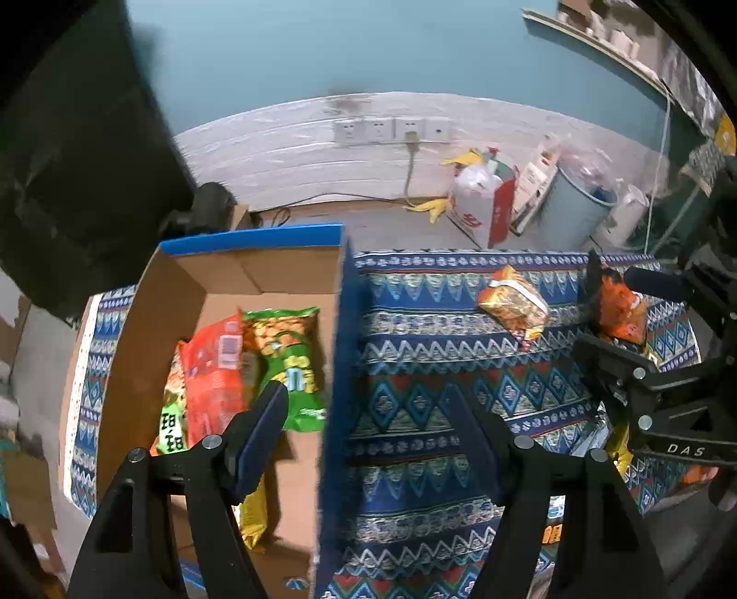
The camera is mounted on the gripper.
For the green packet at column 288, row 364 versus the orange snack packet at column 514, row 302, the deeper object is the orange snack packet.
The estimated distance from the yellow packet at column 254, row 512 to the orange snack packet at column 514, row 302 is 0.329 m.
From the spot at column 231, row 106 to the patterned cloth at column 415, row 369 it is 0.808 m.
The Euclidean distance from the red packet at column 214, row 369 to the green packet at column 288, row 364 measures 0.068 m.
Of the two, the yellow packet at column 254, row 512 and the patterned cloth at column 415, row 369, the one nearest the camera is the yellow packet.
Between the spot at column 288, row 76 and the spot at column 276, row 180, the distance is 0.357 m.
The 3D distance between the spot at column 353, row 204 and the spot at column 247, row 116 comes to 0.467 m.
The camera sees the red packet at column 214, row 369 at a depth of 0.219 m.
